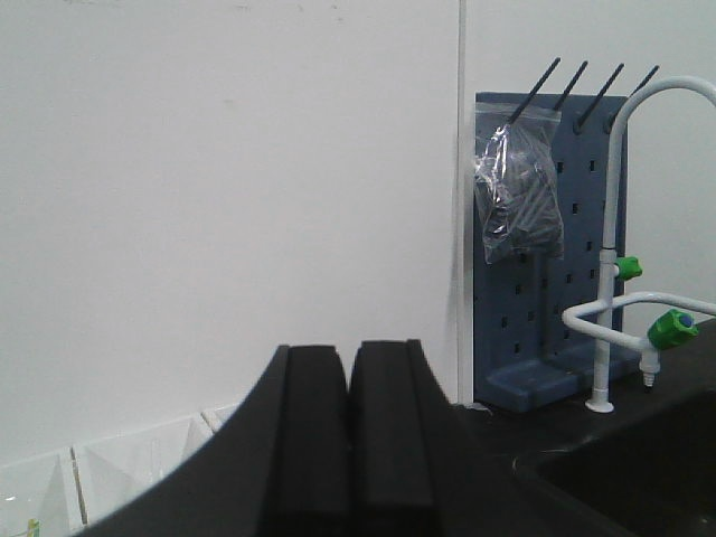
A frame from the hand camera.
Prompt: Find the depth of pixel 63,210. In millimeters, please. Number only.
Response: 647

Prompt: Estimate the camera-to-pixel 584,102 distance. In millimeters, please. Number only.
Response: 1042

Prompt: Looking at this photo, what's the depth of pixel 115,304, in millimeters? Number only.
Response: 690

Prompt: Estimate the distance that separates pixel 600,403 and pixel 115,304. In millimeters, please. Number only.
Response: 802

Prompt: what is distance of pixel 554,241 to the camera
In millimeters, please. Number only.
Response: 957

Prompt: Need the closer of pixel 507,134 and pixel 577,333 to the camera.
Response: pixel 507,134

